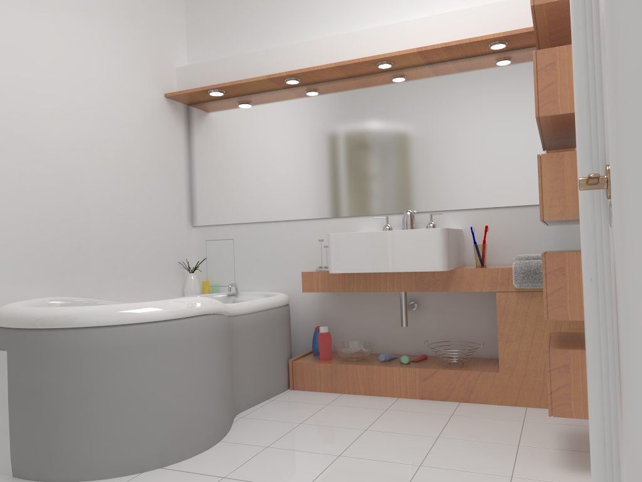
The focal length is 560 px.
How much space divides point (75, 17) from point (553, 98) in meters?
2.61

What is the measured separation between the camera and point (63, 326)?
82.9 inches

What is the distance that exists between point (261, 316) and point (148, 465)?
110cm

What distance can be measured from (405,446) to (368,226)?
1.53 meters

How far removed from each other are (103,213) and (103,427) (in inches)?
59.7

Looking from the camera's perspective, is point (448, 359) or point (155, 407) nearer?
point (155, 407)

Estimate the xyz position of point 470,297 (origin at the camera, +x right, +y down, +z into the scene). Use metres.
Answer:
(0.88, 0.33, 3.27)

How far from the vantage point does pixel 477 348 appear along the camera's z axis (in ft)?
9.86

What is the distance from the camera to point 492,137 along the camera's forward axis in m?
3.21

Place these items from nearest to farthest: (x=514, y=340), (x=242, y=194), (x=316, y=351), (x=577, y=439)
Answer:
(x=577, y=439)
(x=514, y=340)
(x=316, y=351)
(x=242, y=194)

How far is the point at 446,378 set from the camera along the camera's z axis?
2974mm

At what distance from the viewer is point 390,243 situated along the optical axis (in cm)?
290

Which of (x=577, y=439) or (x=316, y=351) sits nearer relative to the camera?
(x=577, y=439)

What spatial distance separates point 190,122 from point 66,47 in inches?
43.5

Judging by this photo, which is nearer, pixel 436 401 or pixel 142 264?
pixel 436 401

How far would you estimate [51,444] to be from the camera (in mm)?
2104

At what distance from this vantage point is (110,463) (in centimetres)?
212

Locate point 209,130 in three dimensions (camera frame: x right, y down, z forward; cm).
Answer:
(-80, -79, 399)

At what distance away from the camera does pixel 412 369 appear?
3.05 meters

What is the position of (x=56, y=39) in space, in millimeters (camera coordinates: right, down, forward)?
(-1434, -1090, 3017)

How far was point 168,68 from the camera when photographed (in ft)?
12.7

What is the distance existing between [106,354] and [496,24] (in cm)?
260

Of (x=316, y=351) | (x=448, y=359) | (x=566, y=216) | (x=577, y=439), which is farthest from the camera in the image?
(x=316, y=351)
